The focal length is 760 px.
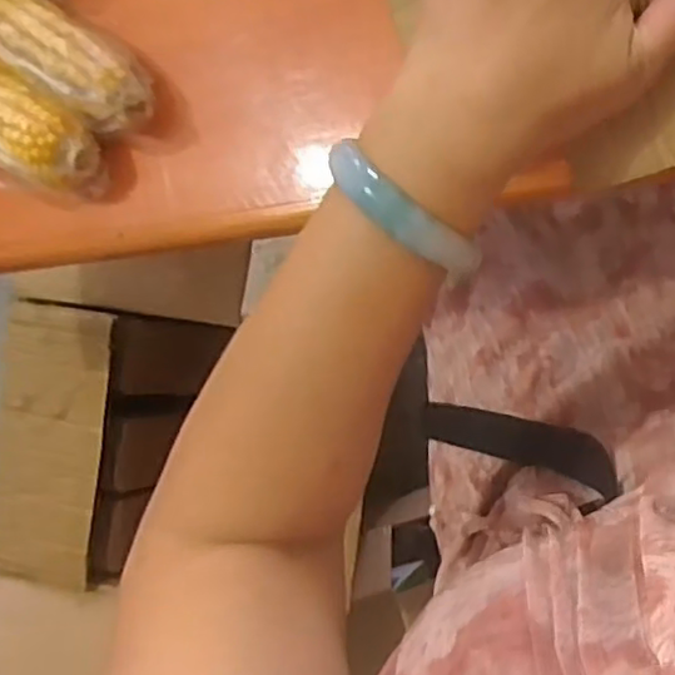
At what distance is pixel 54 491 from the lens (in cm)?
80.3

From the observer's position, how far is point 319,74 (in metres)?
0.449

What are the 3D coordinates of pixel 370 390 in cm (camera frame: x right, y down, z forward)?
(1.6, 2.1, 30.6)

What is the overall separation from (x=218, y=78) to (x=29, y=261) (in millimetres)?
166

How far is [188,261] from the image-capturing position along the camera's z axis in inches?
29.87

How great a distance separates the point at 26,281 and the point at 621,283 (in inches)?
21.75

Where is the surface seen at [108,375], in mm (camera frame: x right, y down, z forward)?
(-195, 37, 776)

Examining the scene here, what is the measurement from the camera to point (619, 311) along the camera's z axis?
0.543m

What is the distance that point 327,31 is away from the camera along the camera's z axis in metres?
0.446

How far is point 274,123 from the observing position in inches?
18.16

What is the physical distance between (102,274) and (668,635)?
67.6 centimetres

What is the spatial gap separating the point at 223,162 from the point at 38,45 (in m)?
0.102

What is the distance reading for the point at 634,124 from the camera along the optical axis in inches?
12.17

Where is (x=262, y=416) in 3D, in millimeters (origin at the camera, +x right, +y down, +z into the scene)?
(-24, 30, 301)

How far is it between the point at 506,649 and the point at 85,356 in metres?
0.626

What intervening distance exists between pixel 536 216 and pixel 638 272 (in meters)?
0.110

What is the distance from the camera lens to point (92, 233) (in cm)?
49.5

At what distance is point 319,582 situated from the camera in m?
0.312
